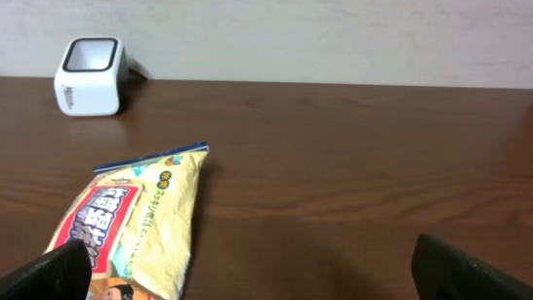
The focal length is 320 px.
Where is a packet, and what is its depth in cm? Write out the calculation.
Location: (128, 216)
Endpoints: (57, 228), (190, 239)
Apparent span = sqrt((190 - 57)^2 + (239 - 228)^2) = 133 px
Real span ≈ 9.9 cm
Distance = focal length * real span / apparent span = 320 * 9.9 / 133 = 23.8 cm
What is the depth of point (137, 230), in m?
0.24
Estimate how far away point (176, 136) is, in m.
0.43
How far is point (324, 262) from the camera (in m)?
0.27
